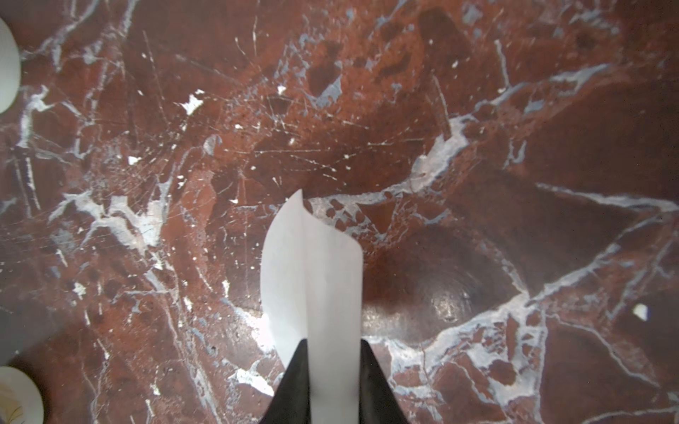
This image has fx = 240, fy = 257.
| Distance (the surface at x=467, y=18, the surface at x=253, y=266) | 158mm |
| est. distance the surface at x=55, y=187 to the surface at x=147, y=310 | 95mm |
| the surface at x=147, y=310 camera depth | 155mm |
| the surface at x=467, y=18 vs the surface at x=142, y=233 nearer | The surface at x=467, y=18 |
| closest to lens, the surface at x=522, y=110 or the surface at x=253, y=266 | The surface at x=522, y=110 |
